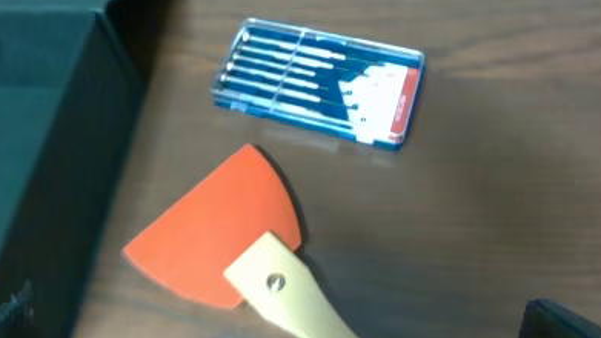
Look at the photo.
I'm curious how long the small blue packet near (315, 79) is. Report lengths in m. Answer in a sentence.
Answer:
Lengthwise, the small blue packet near (315, 79) comes in at around 0.129m.
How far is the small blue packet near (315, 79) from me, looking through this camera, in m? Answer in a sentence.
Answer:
Measured from the camera, the small blue packet near (315, 79) is 0.334m away.
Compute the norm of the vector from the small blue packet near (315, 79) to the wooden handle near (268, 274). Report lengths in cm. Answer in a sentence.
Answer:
The small blue packet near (315, 79) and the wooden handle near (268, 274) sit about 13.7cm from each other.
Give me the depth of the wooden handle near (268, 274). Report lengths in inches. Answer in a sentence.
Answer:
Looking through the camera, the wooden handle near (268, 274) is about 10.5in away.
